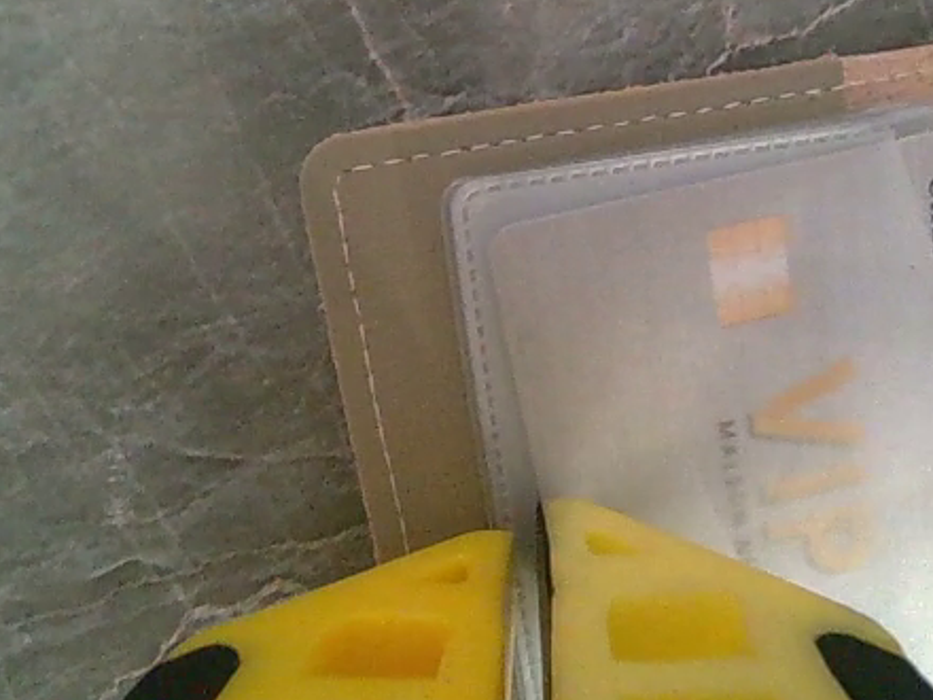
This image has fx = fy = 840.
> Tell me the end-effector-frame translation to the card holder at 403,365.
Looks like 14 mm to the left, 19 mm up and 8 mm forward.
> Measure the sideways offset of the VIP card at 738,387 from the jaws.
24 mm to the right, more or less.
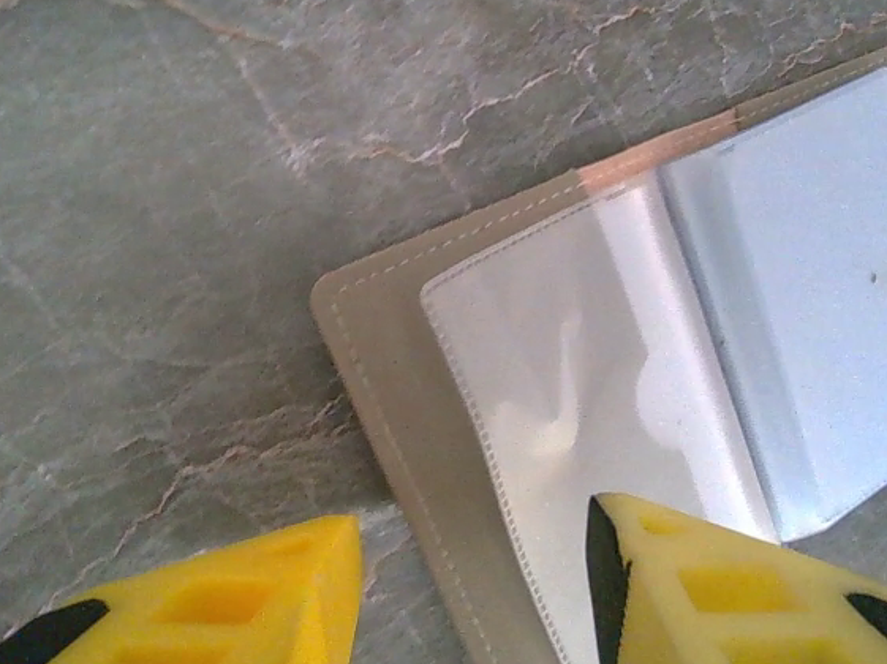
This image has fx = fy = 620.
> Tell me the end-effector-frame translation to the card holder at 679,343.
Looks like 46 mm to the right, 2 mm up and 52 mm forward.
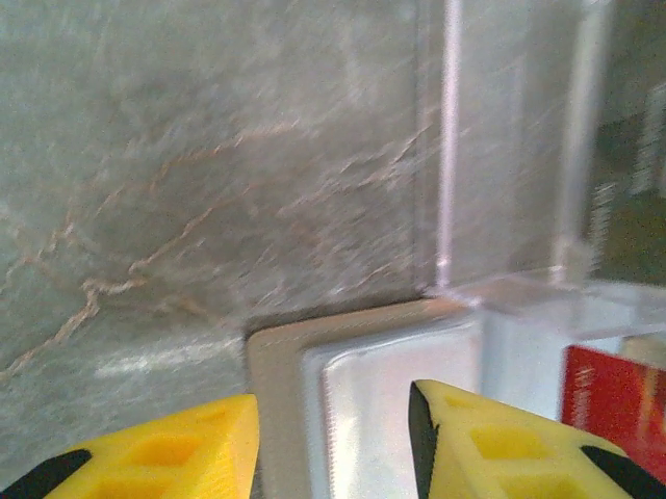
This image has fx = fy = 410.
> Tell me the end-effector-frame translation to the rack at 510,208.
Looks like 61 mm to the right, 23 mm up and 66 mm forward.
